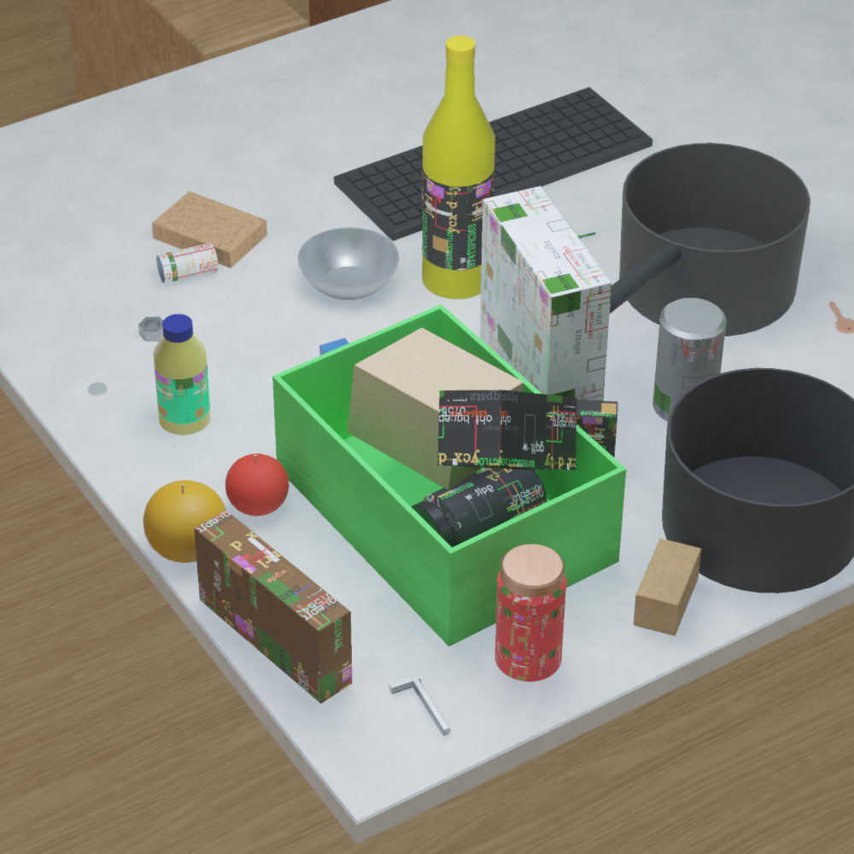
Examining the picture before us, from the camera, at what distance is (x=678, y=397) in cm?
247.7

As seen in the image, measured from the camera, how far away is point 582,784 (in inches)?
123.60

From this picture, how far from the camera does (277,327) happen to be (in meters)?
2.624

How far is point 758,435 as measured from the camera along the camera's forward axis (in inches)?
96.36

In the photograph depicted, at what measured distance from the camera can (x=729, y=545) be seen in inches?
90.34

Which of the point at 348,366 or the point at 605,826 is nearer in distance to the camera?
the point at 348,366

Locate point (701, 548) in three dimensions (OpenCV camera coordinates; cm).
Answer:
(26.0, 11.5, 232.1)

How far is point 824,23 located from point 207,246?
905mm

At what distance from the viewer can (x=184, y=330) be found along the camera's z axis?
7.944 feet

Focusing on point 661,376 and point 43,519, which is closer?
point 661,376

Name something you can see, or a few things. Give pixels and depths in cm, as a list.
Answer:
- bottle (456, 180): 255.9 cm
- jar (481, 503): 231.7 cm

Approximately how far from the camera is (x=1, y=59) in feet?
14.500

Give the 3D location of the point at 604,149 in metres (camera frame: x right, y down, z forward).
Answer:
(0.206, -0.324, 2.854)

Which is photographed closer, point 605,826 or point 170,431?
point 170,431

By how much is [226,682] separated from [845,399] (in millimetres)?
1183

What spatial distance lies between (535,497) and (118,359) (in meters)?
0.511

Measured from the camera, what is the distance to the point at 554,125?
2.887 meters

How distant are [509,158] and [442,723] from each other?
0.872 metres
